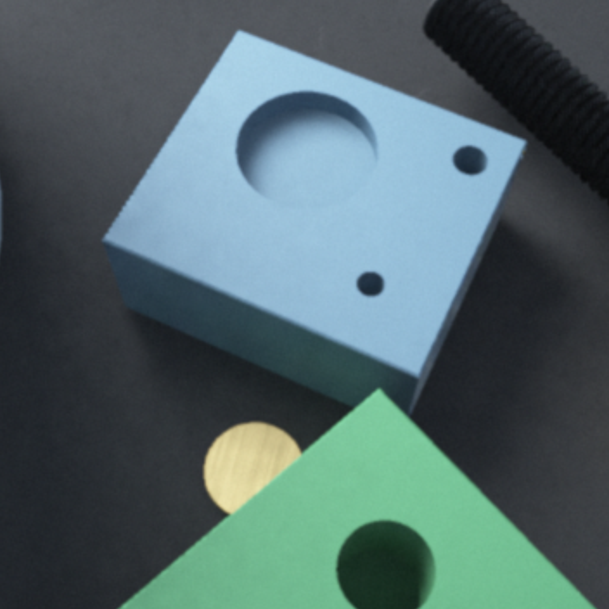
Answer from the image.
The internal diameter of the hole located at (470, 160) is 0.8 centimeters.
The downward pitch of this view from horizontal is 63 degrees.
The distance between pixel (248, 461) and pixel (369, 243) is 5.8 centimeters.
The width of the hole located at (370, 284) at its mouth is 0.6 centimeters.
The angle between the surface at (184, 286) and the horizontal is 90 degrees.
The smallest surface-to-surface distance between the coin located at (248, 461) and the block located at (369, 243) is 1.3 centimeters.
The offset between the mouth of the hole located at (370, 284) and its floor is 0.8 centimeters.
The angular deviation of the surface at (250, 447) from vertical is 90 degrees.
